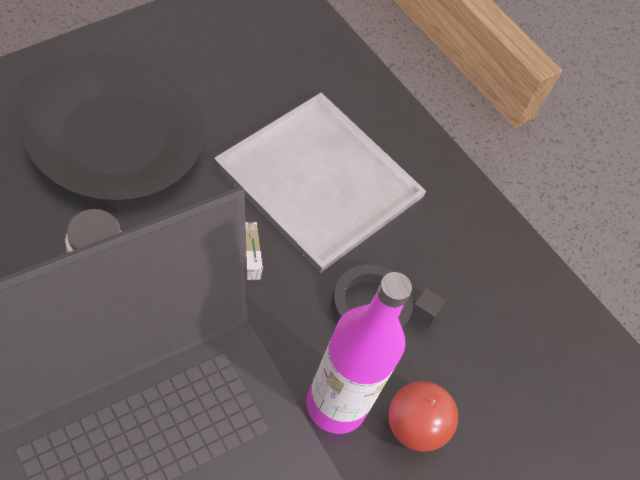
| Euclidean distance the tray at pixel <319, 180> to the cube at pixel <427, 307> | 25 cm |
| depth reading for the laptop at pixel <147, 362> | 110 cm |
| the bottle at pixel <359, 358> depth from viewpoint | 96 cm |
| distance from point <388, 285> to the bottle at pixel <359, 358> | 11 cm |
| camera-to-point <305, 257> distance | 124 cm |
